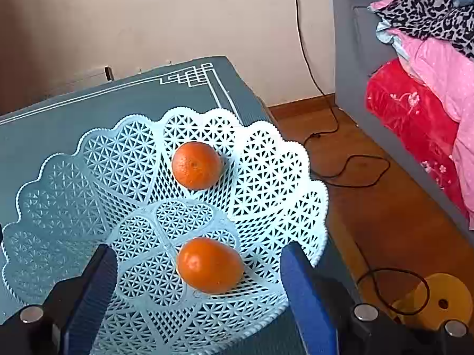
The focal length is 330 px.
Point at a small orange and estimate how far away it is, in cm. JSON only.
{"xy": [208, 266], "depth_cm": 18.2}
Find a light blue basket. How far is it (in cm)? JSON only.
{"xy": [114, 191], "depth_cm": 27.3}
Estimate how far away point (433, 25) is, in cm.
88.8
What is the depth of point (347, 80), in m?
1.468
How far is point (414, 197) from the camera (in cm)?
109.0
